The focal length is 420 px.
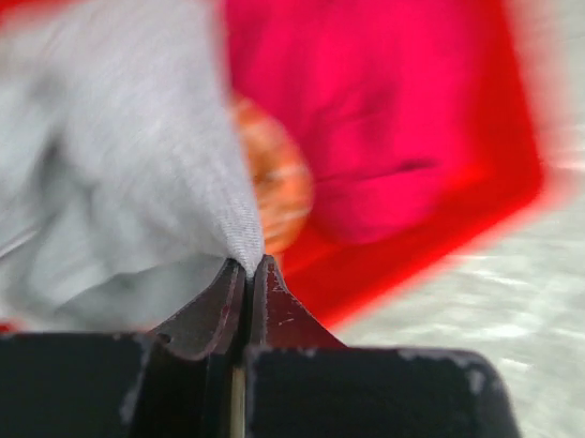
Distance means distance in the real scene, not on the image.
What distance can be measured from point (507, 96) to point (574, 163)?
0.214 metres

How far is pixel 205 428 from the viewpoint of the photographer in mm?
61

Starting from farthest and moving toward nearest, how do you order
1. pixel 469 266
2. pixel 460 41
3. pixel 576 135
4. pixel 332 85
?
pixel 576 135
pixel 469 266
pixel 460 41
pixel 332 85

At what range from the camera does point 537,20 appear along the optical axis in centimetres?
43.5

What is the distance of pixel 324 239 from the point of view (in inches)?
14.16

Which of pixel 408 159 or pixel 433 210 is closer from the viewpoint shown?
pixel 408 159

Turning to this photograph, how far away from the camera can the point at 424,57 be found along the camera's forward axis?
0.331 meters

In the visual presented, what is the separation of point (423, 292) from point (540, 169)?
0.155m

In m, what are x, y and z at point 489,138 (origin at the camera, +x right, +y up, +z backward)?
(0.167, 0.069, -0.362)

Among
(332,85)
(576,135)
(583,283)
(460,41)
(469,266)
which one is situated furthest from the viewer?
(583,283)

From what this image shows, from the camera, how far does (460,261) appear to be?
1.429 feet

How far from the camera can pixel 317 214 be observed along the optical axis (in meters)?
0.340

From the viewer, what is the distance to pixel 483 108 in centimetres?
35.4

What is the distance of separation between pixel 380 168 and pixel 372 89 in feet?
0.199

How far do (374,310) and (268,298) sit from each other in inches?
12.59

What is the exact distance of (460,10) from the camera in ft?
1.073

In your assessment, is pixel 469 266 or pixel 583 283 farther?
pixel 583 283

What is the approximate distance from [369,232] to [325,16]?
0.168m

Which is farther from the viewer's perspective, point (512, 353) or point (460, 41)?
point (512, 353)

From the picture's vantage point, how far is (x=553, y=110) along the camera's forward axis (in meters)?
0.460

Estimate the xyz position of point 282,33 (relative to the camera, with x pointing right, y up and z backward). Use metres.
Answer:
(-0.007, 0.133, -0.299)

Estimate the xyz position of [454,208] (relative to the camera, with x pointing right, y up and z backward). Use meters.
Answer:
(0.139, 0.009, -0.366)

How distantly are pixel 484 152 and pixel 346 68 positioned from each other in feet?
0.499
